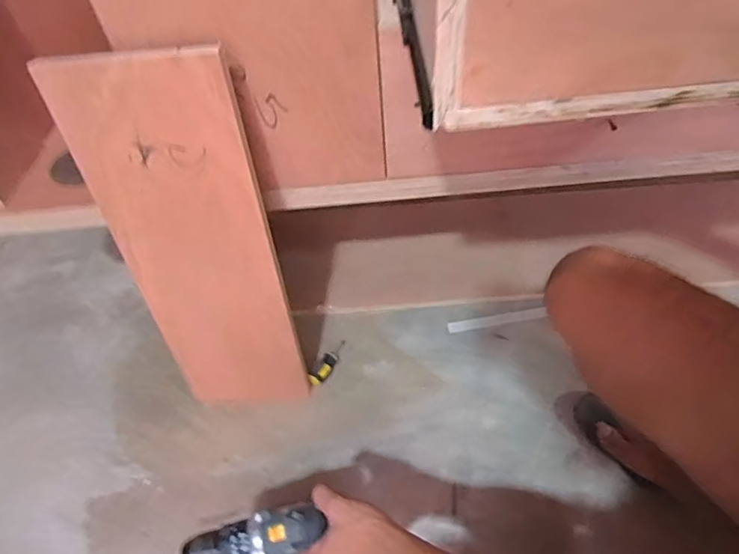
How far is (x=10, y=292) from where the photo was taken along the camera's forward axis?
1.08m

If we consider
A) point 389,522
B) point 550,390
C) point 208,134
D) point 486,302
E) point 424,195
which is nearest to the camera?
point 389,522

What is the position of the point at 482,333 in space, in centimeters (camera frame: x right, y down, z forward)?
(21.0, 10.4, 93.2)

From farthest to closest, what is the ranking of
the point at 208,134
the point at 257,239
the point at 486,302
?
the point at 486,302
the point at 257,239
the point at 208,134

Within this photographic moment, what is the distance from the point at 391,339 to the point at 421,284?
0.13 m

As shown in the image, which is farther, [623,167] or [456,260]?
[456,260]

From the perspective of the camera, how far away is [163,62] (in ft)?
1.69

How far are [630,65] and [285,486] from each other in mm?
708

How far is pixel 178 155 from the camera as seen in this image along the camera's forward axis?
588 millimetres

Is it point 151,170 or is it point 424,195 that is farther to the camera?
point 424,195

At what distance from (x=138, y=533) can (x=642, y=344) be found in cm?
74.4

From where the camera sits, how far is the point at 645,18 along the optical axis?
1.082ft

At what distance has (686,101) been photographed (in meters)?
0.38

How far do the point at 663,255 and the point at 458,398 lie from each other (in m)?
0.51

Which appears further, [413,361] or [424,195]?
[413,361]

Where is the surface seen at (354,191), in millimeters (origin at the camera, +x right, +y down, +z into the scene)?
(-22, -122, 717)

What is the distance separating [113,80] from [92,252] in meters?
0.71

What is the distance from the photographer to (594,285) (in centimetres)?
45.5

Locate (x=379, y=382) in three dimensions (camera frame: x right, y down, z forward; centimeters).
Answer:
(1.8, 18.6, 89.0)

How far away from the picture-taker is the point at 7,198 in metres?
0.73

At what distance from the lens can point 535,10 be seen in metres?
0.32

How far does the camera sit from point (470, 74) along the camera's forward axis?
35.2cm

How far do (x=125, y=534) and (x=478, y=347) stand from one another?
640 mm
